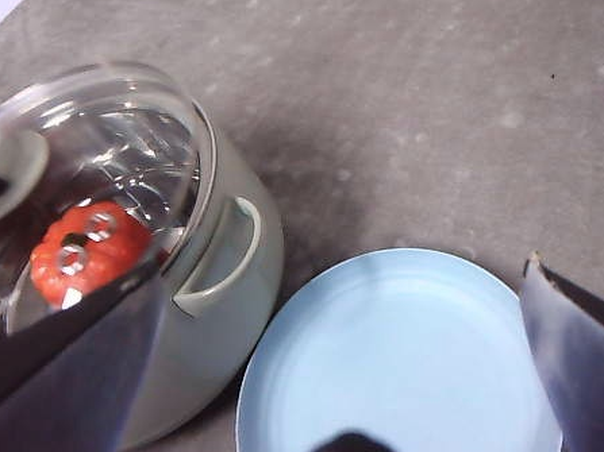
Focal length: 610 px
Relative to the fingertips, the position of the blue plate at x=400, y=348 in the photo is lower.
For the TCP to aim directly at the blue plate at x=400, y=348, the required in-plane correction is 0.039 m right and 0.192 m down.
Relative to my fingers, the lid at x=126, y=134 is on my left.
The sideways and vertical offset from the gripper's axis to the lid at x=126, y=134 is 0.170 m left and 0.083 m down.
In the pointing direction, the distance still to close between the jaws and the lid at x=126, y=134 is 0.339 m.
